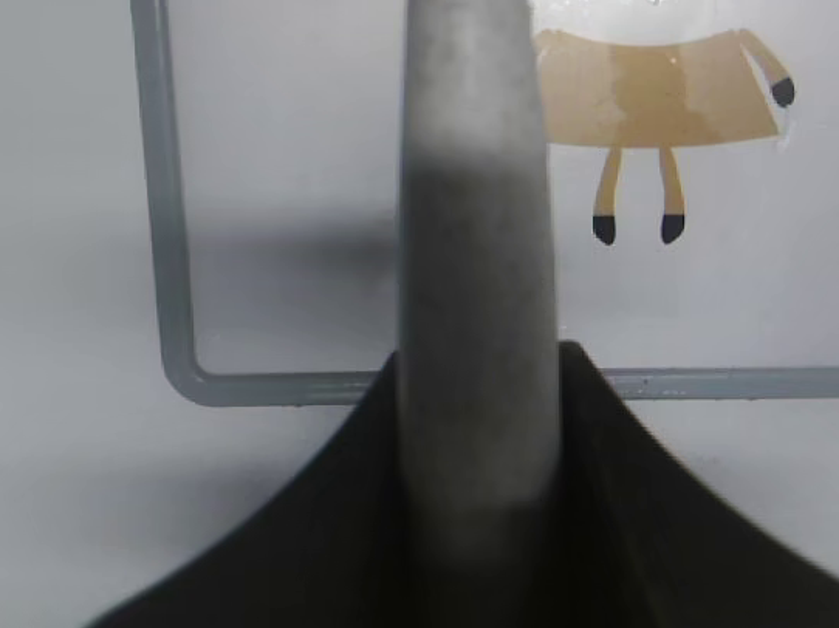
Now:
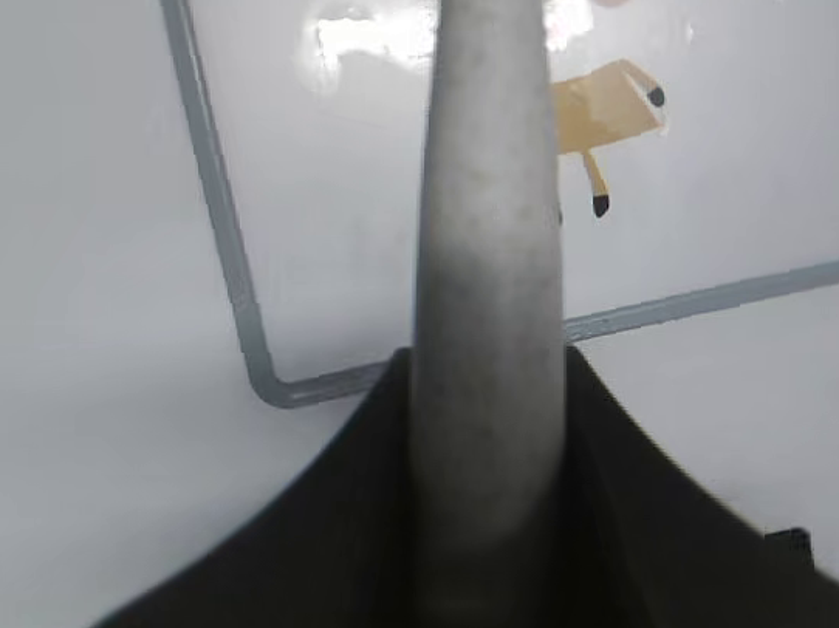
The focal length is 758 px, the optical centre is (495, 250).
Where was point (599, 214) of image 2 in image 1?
[668, 239]
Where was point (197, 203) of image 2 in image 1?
[136, 133]
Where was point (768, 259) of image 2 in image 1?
out of view
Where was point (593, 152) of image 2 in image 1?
[676, 153]
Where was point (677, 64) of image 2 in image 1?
[821, 48]
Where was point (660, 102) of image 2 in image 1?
[786, 101]
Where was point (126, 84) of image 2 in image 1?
out of view
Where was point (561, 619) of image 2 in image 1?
on the gripper
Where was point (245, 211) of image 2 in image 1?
[196, 154]
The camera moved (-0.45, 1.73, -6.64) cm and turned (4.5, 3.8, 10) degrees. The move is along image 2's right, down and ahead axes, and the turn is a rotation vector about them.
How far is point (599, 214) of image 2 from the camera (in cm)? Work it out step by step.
In image 1: (668, 239)
Lens distortion: small
With the camera's turn undone = (668, 239) rotated by (-4.5, -3.8, -10) degrees = (617, 273)
Shift in y = 273 − 214 = 59 px
Pixels from centre = 273 − 250 = 23 px
Depth = (focal length × move down − pixels from centre × move ahead) ÷ shift = (758 × 1.73 − 23 × (-6.64)) ÷ 59 = (1311.34 − (-152.72)) ÷ 59 = 1464.06 ÷ 59 = 24.8 cm
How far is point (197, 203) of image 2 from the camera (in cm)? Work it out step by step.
In image 1: (136, 133)
Lens distortion: small
With the camera's turn undone = (136, 133) rotated by (-4.5, -3.8, -10) degrees = (65, 260)
Shift in x = 65 − 197 = -132 px
Pixels from centre = 65 − 495 = -430 px
Depth = (focal length × move right − pixels from centre × move ahead) ÷ shift = (758 × (-0.45) − (-430) × (-6.64)) ÷ (-132) = (-341.1 − 2855.2) ÷ (-132) = -3196.3 ÷ (-132) = 24.2 cm
